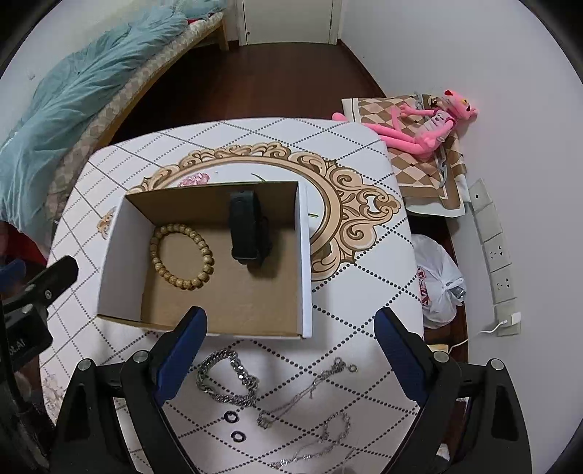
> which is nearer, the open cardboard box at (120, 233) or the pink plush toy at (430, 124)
the open cardboard box
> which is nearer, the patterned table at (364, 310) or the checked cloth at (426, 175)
the patterned table
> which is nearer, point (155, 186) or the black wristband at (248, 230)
the black wristband at (248, 230)
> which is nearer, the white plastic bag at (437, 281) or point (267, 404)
point (267, 404)
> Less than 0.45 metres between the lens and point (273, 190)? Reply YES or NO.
YES
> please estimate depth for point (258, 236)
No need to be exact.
7 inches
